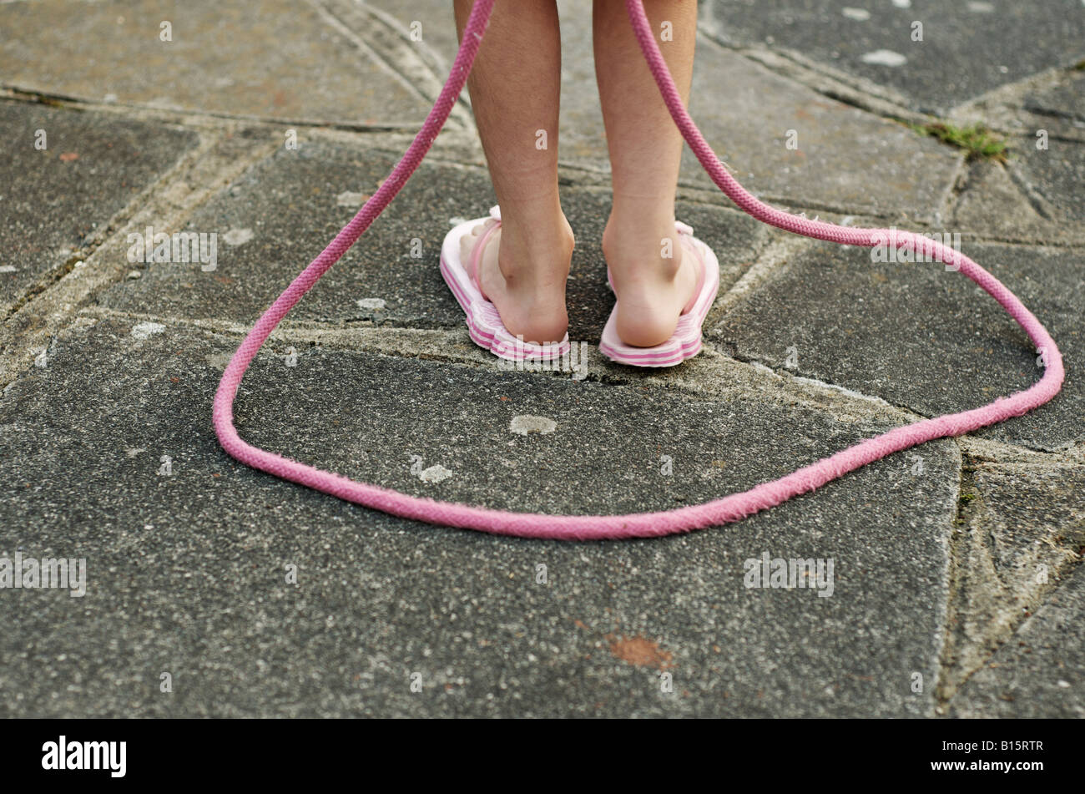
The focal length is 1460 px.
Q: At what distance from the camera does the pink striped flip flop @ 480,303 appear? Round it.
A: approximately 45 inches
